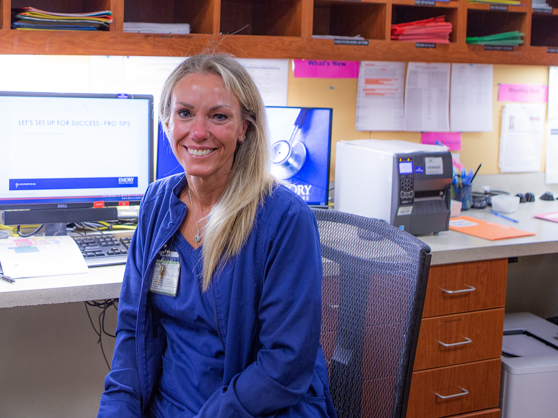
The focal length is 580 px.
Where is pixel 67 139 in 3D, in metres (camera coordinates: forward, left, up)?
(1.87, 0.69, 0.23)

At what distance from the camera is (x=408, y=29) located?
232 centimetres

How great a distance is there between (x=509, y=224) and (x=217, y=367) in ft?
5.26

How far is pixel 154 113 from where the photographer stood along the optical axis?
184 centimetres

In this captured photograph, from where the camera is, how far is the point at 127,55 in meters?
1.90

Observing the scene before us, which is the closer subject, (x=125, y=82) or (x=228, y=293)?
(x=228, y=293)

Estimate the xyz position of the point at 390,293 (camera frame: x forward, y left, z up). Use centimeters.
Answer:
(122, -23, -18)

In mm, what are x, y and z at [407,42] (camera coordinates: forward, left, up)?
(2301, -504, 653)

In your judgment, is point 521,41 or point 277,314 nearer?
point 277,314

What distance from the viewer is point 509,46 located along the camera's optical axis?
2.46 m

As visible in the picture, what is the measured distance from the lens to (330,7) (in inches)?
97.2

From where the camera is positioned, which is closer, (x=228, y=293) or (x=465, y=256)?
(x=228, y=293)

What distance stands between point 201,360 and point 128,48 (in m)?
1.16

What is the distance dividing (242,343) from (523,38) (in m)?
2.01

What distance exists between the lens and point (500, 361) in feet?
6.80

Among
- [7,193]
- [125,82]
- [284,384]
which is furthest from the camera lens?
[125,82]

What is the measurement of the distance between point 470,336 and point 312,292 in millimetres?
1097

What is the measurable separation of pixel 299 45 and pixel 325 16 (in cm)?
42

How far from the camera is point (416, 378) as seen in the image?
1.92 m

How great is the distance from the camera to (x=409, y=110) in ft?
8.76

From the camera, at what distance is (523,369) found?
2.05 m

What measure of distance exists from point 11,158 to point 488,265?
1623 millimetres

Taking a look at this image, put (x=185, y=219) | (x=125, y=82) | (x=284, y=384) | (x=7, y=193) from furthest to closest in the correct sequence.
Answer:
(x=125, y=82)
(x=7, y=193)
(x=185, y=219)
(x=284, y=384)
